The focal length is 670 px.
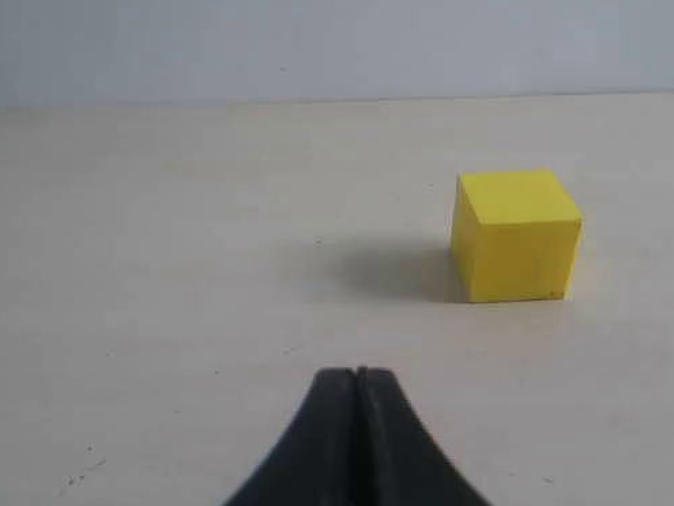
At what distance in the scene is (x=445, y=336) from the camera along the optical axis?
384 mm

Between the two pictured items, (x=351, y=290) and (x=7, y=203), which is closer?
(x=351, y=290)

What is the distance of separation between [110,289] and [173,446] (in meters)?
0.138

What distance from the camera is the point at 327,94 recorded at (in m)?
0.673

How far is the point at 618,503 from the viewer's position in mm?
296

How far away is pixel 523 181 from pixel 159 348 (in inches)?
9.36

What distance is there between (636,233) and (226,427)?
308 mm

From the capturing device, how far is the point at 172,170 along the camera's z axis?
556mm

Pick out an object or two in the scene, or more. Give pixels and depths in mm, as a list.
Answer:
- cube (515, 233): 378 mm

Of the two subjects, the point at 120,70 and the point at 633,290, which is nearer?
the point at 633,290

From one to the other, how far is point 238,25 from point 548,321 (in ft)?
1.335

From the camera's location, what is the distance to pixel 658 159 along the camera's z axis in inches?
21.67

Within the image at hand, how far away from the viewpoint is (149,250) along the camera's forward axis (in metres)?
0.462

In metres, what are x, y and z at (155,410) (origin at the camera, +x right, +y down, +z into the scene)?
(-0.092, 0.080, 0.347)

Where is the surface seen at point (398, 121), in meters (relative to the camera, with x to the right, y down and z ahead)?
(0.058, -0.123, 0.625)

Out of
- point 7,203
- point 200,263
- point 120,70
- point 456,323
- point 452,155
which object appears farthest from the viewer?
point 120,70

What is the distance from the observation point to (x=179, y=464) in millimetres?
320

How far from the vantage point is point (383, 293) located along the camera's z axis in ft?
1.369
